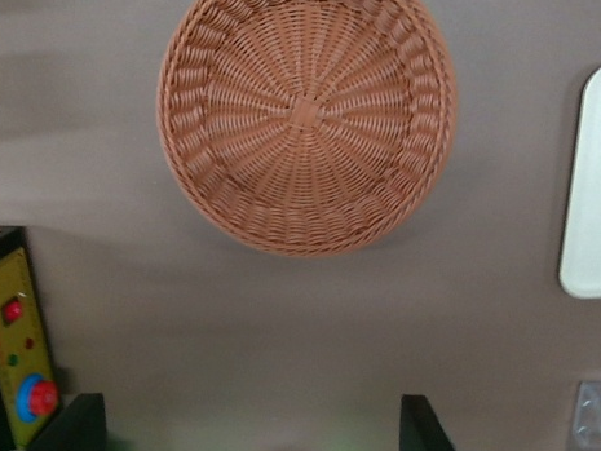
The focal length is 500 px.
Measured from the camera, the spot at [217, 186] is 54.9 centimeters away.
Measured from the camera, the spot at [188, 368] sits behind the spot at [390, 151] by 12.1 centimeters.
The camera is separated from the spot at [396, 107] by 52.7 centimeters.
